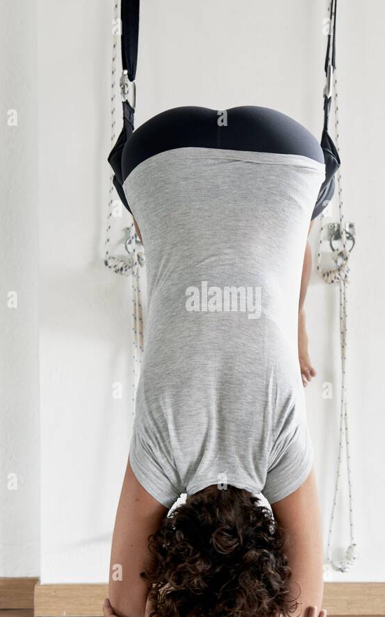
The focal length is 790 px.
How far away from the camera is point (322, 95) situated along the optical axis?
2.32 metres

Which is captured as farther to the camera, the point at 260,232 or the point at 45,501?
the point at 45,501

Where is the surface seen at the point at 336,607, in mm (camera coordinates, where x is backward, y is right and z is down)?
(-2270, 419, 873)

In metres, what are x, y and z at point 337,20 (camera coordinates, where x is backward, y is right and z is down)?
(-2.32, 0.42, -0.84)

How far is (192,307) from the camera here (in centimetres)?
131

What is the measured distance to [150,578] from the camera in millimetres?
1287

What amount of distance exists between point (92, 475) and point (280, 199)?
124cm

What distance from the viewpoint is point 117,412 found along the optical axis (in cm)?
233

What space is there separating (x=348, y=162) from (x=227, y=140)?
1009 mm

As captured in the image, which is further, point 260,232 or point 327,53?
point 327,53

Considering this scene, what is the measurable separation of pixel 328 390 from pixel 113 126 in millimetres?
995

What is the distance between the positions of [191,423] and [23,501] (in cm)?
130

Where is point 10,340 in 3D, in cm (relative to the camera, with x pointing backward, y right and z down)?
(-242, -55, 10)

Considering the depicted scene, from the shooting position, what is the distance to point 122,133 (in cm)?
163

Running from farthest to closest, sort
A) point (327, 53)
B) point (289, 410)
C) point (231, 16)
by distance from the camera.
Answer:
point (231, 16) → point (327, 53) → point (289, 410)

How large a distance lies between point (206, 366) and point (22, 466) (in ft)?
4.24

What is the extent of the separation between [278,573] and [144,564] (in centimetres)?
23

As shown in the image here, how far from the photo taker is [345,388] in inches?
90.7

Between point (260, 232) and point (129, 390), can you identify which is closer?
point (260, 232)

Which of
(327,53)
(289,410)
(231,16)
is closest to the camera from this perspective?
(289,410)

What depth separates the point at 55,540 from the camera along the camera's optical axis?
232cm

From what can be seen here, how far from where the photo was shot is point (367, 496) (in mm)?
2300

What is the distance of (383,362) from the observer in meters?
2.31
